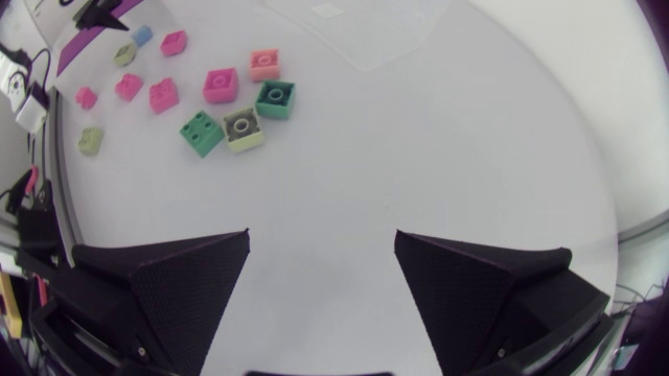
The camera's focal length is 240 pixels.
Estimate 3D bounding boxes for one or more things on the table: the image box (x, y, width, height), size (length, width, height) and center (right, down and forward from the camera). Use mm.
1. green toy brick: [180, 111, 45, 47]; [35, 31, 22]; [-123, -50, 195] mm
2. light green toy brick: [223, 107, 41, 45]; [37, 33, 22]; [-82, -50, 200] mm
3. pink toy brick: [203, 68, 35, 35]; [37, 36, 23]; [-117, -105, 213] mm
4. green toy brick: [256, 80, 39, 39]; [35, 35, 22]; [-56, -83, 214] mm

